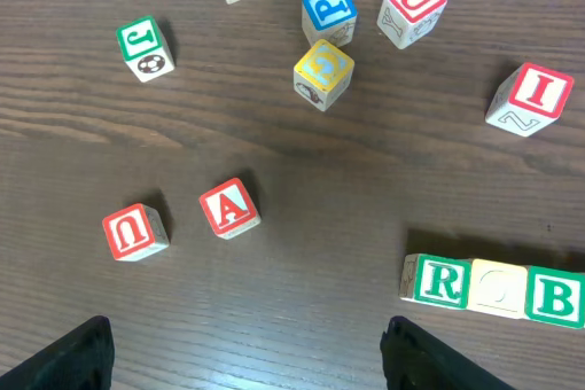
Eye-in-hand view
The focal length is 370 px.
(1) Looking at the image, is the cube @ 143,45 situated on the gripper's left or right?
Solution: Left
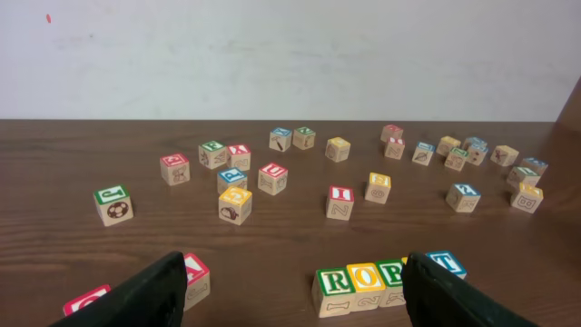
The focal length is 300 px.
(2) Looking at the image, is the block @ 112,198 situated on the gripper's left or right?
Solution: Left
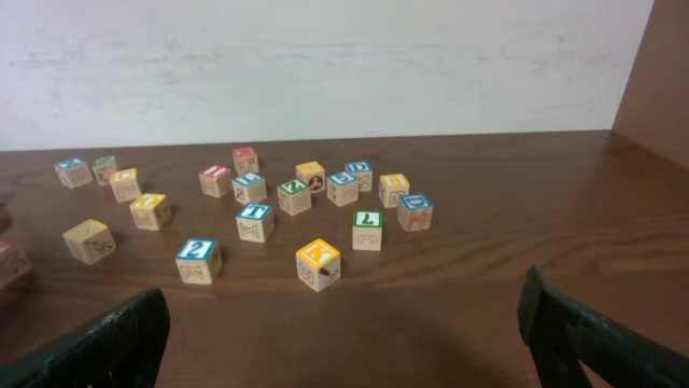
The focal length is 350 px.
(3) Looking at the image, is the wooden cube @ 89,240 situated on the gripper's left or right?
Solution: Left
